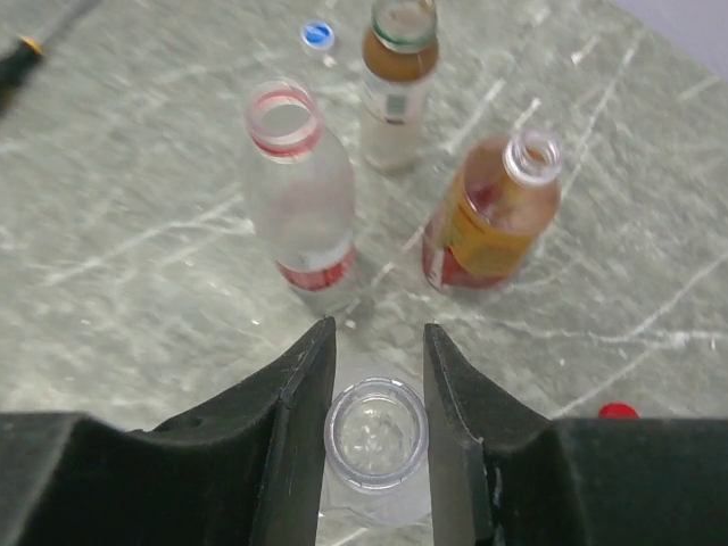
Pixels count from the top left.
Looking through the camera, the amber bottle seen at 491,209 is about twenty-eight centimetres away.
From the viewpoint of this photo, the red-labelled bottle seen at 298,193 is twenty-four centimetres away.
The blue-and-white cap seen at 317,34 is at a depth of forty-eight centimetres.
